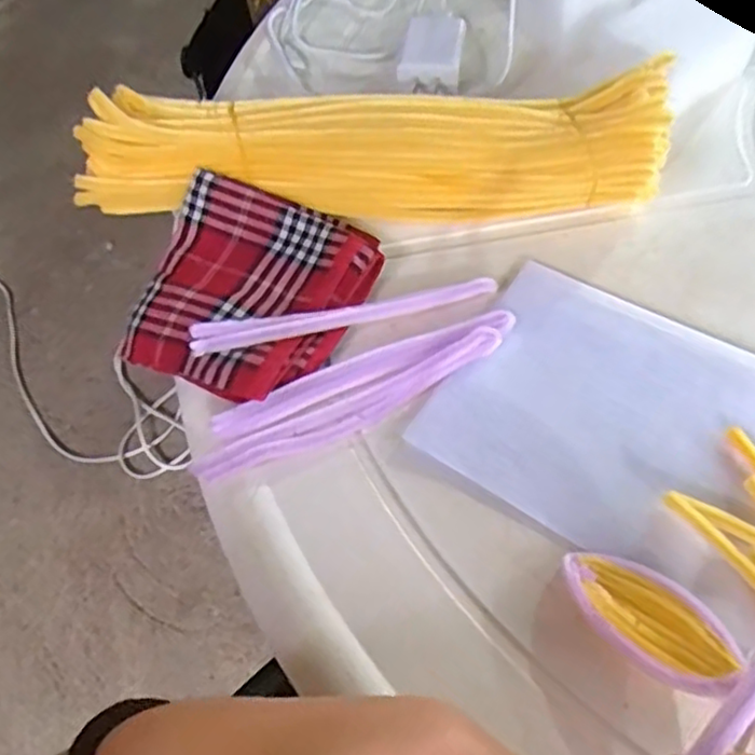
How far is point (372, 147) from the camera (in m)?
0.338
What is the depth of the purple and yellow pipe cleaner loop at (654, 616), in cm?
25.6
